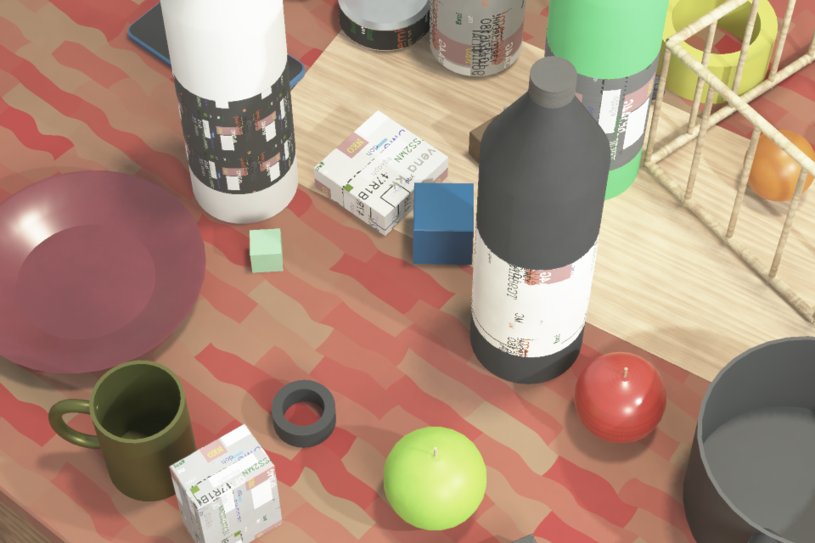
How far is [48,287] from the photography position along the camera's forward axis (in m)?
1.365

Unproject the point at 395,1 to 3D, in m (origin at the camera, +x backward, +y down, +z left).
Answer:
(-1.495, -0.236, 0.011)

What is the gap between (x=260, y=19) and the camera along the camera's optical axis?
4.004 ft

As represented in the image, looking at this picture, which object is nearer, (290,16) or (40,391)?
(40,391)

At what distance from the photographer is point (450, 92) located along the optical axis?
58.37 inches

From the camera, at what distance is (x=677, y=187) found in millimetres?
1412

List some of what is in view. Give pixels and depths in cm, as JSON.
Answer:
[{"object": "mug", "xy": [134, 415], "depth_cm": 127.9}, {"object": "cube", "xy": [266, 250], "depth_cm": 135.9}]

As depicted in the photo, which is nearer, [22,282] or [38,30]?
[22,282]

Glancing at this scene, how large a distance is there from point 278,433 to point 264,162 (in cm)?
21.7

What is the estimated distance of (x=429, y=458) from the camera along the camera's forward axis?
1.205m

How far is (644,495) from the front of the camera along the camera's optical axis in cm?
126.4

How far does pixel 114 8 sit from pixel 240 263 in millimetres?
307

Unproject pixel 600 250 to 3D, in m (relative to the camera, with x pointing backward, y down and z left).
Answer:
(-1.388, -0.017, -0.156)

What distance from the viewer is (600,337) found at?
52.84 inches

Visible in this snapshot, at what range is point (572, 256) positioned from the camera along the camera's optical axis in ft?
3.889

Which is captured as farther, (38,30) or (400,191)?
(38,30)

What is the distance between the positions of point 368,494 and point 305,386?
0.096 m

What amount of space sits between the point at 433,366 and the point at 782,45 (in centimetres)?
41.0
